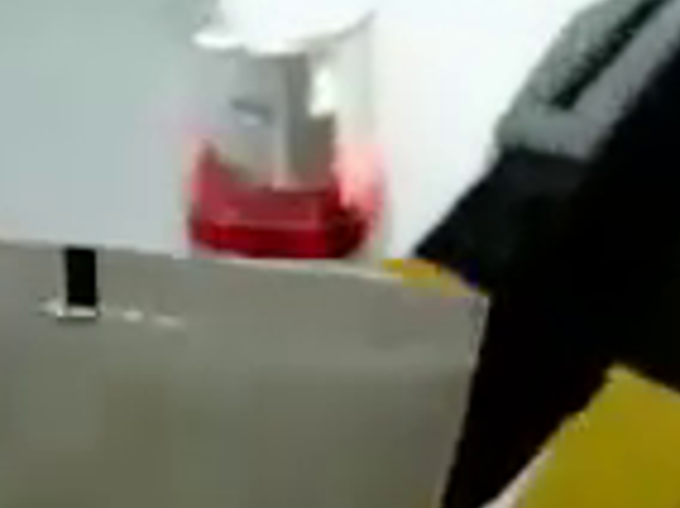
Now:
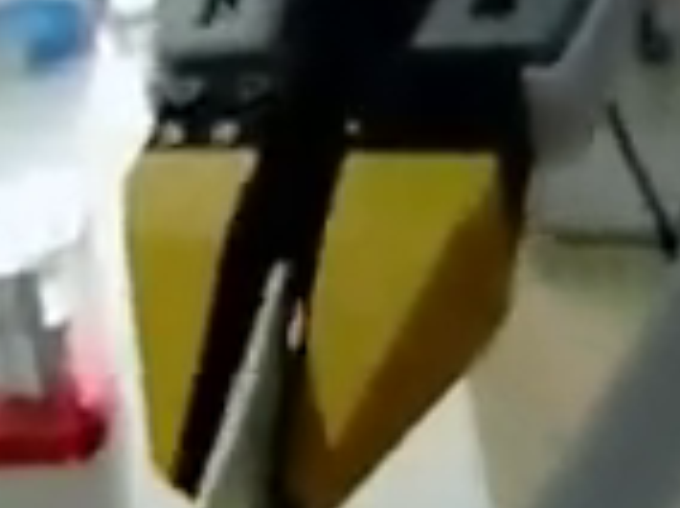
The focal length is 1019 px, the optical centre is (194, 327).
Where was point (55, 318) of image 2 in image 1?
[323, 108]
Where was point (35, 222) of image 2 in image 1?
[322, 4]
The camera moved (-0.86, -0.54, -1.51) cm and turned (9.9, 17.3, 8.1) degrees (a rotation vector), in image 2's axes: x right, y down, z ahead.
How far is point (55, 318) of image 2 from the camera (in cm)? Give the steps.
Same point in image 1: (323, 108)
Lens distortion: small
With the camera's turn undone = (323, 108) rotated by (-9.9, -17.3, -8.1) degrees = (-6, 293)
Parallax in x = -6 − 55 = -61 px
Pixels from centre = -6 − 194 = -200 px
Depth = (focal length × move right − pixels from centre × move ahead) / parallax = (1019 × (-0.86) − (-200) × (-1.51)) / (-61) = (-876.34 − 302) / (-61) = -1178.34 / (-61) = 19.3 cm
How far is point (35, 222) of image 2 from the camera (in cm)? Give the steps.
Same point in image 1: (322, 4)
Lens distortion: too large to triangulate
Estimated depth ≈ 20.4 cm
